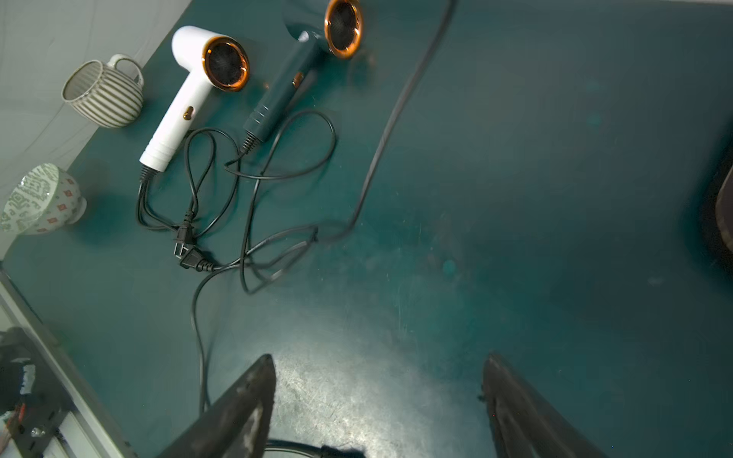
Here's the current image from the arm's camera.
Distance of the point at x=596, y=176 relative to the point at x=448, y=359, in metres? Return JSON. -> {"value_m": 0.24}
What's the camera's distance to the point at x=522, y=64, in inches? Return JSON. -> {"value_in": 13}
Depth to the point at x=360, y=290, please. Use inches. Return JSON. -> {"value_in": 12}
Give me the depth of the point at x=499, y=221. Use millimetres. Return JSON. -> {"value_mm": 281}
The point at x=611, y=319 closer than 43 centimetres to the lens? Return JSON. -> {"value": true}
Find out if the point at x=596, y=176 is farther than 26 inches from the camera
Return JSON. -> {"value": false}
